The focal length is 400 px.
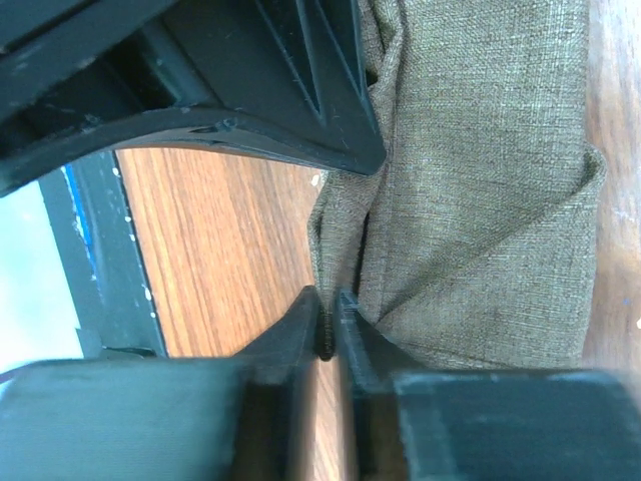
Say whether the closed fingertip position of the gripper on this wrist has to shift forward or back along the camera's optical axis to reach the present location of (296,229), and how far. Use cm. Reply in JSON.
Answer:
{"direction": "forward", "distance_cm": 5.3}

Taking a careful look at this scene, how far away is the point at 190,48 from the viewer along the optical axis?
7.0cm

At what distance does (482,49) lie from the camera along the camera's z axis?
0.130 meters

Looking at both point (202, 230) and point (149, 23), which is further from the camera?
point (202, 230)

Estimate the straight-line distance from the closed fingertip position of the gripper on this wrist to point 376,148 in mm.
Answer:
56

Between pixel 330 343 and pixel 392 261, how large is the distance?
2.04 inches

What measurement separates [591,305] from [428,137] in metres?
0.084

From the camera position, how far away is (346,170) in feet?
0.432

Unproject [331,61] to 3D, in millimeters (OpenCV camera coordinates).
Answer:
(1, -54, 113)

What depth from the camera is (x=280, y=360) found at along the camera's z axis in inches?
3.15

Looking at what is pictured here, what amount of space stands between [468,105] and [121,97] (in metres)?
0.111

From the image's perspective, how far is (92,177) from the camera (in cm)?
29.0

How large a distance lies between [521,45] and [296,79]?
75 mm

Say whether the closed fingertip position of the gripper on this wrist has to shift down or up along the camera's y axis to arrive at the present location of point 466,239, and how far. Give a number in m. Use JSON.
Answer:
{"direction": "up", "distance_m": 0.020}

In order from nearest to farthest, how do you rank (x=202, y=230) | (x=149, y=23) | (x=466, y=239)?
(x=149, y=23) → (x=466, y=239) → (x=202, y=230)

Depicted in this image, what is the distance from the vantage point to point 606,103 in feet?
0.406

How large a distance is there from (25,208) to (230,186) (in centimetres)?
26.0

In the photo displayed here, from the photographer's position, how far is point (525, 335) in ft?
0.455

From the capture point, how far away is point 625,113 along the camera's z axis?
12.2 centimetres

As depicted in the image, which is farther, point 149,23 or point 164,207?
point 164,207

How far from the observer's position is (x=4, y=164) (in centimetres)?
4.7

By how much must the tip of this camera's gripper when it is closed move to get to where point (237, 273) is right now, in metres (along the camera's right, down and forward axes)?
(-0.052, -0.002, 0.085)

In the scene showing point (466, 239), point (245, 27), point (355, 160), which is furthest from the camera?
point (466, 239)

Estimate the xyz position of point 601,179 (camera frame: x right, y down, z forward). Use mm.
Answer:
(85, -21, 121)

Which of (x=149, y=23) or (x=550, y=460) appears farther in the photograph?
(x=149, y=23)

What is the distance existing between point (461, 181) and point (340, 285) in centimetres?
5.8

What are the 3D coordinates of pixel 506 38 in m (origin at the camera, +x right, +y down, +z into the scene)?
(0.057, -0.067, 0.125)
